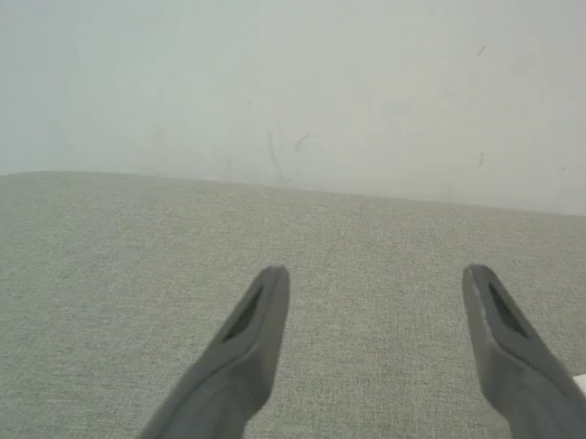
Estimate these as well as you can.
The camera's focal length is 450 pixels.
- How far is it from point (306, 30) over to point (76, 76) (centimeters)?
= 29.3
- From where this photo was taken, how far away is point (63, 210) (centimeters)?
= 41.8
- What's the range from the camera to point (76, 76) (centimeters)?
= 60.9
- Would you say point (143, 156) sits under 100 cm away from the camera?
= yes
